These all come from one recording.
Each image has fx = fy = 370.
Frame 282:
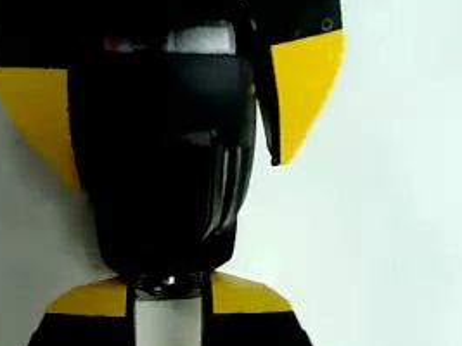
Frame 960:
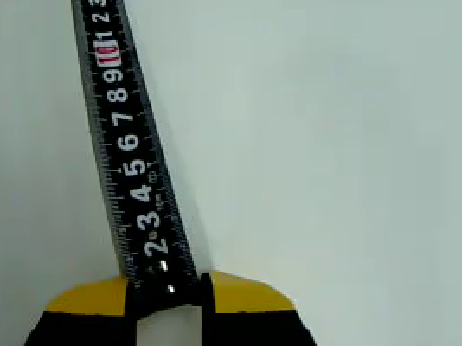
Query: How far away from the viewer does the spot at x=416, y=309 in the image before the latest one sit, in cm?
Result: 14.4 centimetres
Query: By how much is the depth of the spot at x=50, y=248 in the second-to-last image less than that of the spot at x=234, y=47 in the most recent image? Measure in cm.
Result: 2.4 centimetres
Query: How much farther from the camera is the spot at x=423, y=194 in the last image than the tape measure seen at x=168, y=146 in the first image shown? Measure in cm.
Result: 7.5 centimetres
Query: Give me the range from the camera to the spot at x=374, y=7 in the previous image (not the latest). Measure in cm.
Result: 22.2 centimetres
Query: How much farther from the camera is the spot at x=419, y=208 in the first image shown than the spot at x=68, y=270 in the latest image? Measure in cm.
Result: 3.7 centimetres
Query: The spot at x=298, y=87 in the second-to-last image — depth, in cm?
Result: 9.3 centimetres
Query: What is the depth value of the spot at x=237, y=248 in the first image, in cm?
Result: 14.4 centimetres
